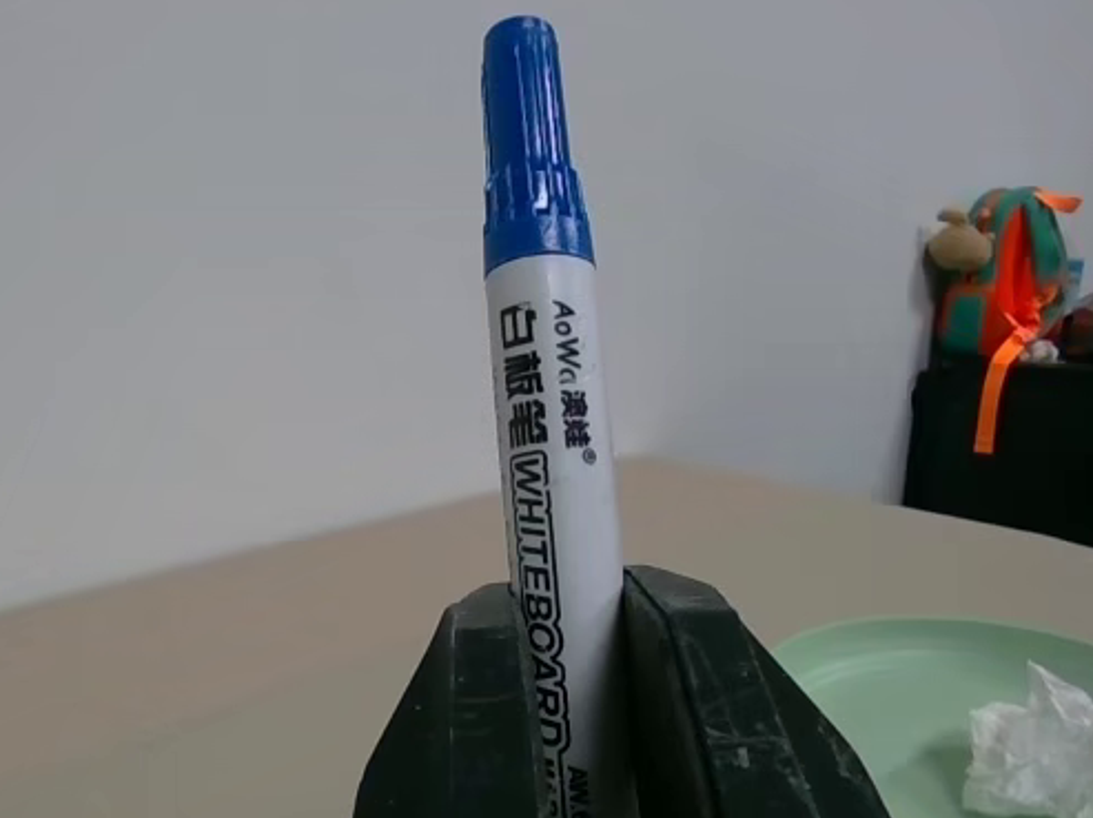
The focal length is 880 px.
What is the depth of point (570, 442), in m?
0.096
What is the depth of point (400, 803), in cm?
6.4
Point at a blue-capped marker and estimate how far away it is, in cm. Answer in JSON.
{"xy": [553, 415], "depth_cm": 9.6}
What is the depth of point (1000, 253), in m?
1.012
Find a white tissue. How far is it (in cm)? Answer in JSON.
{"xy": [1065, 759], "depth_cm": 30.1}
